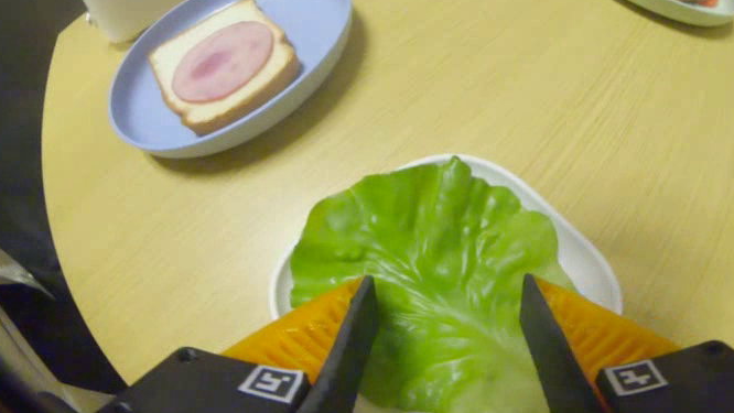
Query: Between the round counter at [509, 68] and the spot at [692, 302], which is at greater depth?
Result: the round counter at [509, 68]
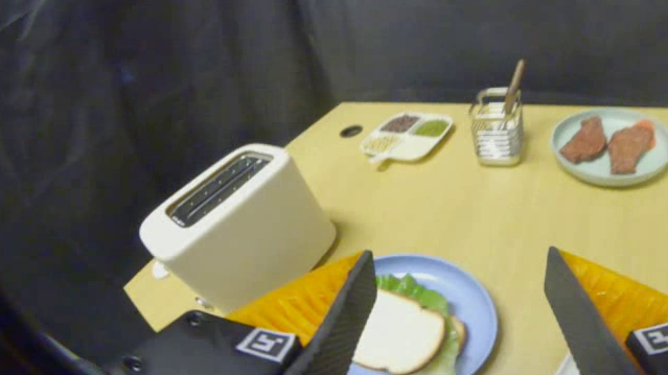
Query: Between the metal holder at [498, 130] and the leafy greens at [413, 288], which is at greater depth?
Result: the metal holder
